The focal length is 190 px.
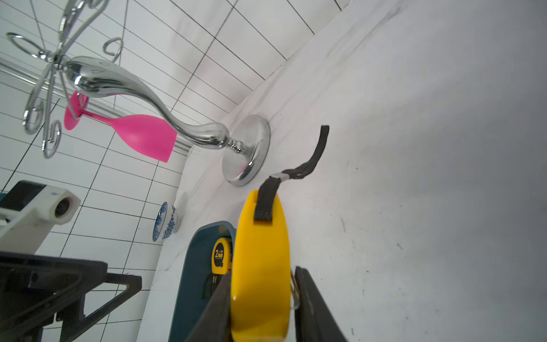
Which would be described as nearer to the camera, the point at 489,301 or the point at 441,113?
the point at 489,301

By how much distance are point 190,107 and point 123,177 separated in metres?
0.363

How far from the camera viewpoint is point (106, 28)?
449 mm

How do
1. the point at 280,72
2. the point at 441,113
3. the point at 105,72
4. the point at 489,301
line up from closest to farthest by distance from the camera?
the point at 489,301
the point at 441,113
the point at 105,72
the point at 280,72

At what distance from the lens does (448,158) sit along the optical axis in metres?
0.155

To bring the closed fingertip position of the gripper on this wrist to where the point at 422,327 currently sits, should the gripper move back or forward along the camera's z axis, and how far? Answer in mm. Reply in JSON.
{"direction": "forward", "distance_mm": 41}

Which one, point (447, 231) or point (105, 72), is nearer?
point (447, 231)

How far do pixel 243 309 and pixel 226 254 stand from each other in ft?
0.854

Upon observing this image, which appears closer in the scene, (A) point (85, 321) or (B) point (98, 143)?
(A) point (85, 321)

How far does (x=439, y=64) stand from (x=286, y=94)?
0.236 m

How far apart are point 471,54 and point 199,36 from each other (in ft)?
1.516

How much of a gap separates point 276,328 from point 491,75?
22.9 centimetres

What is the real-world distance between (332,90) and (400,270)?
226mm

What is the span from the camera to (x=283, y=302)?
0.221ft

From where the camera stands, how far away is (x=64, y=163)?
624 mm

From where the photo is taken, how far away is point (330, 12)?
0.340 meters

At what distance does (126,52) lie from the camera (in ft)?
1.638

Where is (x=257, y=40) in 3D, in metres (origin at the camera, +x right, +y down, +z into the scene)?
(-0.018, -0.262, 0.412)

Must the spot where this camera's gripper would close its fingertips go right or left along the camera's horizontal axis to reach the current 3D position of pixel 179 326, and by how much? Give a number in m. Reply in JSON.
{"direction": "left", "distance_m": 0.137}

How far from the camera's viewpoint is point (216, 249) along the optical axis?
1.100ft

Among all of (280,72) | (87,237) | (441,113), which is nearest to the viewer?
(441,113)

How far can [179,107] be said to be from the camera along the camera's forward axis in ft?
2.138

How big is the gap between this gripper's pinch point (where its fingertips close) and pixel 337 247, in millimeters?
132

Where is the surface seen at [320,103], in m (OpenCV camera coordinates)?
(0.083, -0.097, 0.294)

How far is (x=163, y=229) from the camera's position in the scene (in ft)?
1.919

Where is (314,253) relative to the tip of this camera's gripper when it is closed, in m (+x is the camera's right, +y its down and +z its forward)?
(0.055, 0.038, 0.125)

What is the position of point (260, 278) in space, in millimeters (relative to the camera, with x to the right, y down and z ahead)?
(-2, 36, 69)
